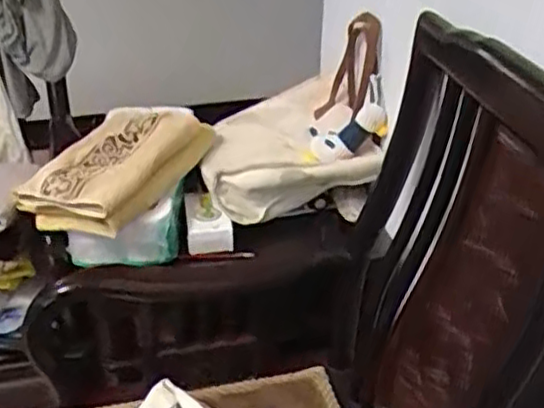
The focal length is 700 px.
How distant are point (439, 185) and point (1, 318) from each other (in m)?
0.816

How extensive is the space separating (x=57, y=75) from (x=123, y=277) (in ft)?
2.197

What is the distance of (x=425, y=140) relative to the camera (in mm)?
1079

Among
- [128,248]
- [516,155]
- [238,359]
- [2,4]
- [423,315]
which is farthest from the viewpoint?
[2,4]

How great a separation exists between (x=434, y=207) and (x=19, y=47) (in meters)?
1.074

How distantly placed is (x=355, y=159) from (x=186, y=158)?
0.306m

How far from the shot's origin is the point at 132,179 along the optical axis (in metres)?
1.254

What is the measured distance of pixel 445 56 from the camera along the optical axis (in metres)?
0.956

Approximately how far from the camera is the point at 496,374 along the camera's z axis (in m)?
0.850

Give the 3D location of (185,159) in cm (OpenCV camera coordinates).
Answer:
(-15.6, -8.0, 127.3)

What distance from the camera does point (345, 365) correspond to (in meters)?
1.266

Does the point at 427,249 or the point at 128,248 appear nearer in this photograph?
the point at 427,249

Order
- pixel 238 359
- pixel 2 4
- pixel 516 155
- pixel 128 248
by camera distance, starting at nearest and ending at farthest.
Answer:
1. pixel 516 155
2. pixel 128 248
3. pixel 238 359
4. pixel 2 4

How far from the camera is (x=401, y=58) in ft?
3.743

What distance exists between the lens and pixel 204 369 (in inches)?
53.41

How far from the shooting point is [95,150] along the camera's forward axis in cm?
129.0

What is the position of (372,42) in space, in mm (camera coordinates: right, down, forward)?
(180, -290, 1259)

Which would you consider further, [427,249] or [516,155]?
[427,249]

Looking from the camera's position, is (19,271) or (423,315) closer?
(423,315)

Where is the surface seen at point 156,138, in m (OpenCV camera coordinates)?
(-0.213, -0.121, 1.305)

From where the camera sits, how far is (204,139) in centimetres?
133.4

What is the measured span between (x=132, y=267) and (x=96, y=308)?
136 mm

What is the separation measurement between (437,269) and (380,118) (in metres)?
0.350
